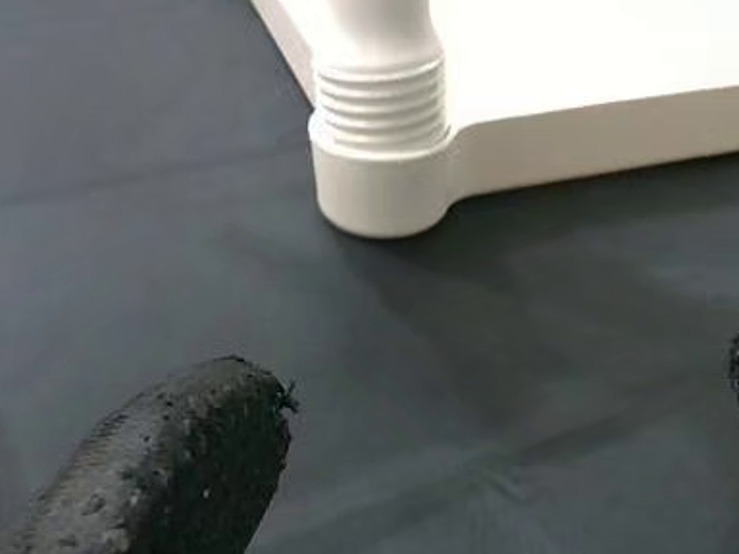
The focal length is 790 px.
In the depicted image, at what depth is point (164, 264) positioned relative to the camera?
0.297 metres

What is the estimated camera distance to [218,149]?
366 millimetres

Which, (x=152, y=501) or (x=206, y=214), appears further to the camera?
(x=206, y=214)

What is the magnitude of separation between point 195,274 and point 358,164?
7.2cm

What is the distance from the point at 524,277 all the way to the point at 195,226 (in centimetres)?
13.0

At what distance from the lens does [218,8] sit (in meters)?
0.511

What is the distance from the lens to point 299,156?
0.361 meters

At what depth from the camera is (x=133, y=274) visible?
293 mm

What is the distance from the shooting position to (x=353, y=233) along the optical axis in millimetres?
310

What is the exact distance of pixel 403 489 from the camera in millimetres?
212

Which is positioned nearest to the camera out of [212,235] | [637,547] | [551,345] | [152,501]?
[152,501]

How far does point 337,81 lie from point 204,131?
0.119m

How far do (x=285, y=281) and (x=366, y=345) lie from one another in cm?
4.5

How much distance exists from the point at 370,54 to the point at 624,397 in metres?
0.144

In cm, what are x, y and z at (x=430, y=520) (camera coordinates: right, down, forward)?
(1.6, 6.4, 20.3)

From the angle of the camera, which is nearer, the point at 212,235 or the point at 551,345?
the point at 551,345

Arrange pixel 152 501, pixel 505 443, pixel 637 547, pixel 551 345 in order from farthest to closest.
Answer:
pixel 551 345 → pixel 505 443 → pixel 637 547 → pixel 152 501

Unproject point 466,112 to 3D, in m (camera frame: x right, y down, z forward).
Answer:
(0.038, -0.064, 0.305)

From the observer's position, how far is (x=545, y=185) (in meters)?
0.337

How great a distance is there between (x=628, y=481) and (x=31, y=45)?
405 millimetres

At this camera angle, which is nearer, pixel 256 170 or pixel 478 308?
pixel 478 308

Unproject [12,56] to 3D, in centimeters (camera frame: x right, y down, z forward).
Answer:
(-18.9, -11.8, 44.6)

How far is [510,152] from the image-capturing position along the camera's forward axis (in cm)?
31.4
